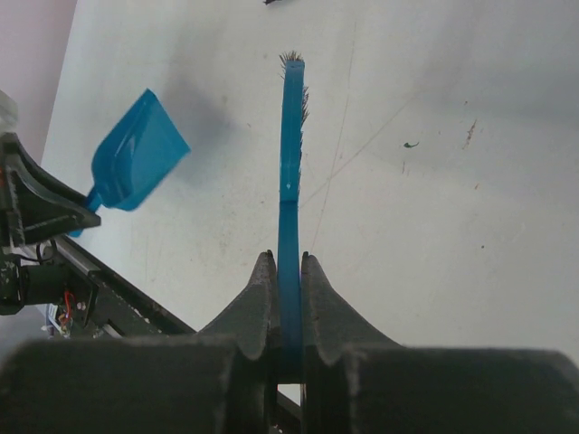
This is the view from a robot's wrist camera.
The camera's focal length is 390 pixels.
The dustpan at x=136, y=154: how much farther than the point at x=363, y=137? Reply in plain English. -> Taking the point at x=363, y=137 as the reference, the dustpan at x=136, y=154 is farther away by 8.4 cm.
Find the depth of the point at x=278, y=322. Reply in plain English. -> From the viewpoint of this photo, the point at x=278, y=322 is 8.4 cm away.
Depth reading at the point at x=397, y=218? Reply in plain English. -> The point at x=397, y=218 is at a depth of 31.7 cm.
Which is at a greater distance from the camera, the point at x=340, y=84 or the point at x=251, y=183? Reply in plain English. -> Between the point at x=340, y=84 and the point at x=251, y=183, the one lying at greater depth is the point at x=251, y=183.
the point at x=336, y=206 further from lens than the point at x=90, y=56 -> No
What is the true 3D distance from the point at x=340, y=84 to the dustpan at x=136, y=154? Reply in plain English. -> The distance from the point at x=340, y=84 to the dustpan at x=136, y=154 is 23.1 cm.
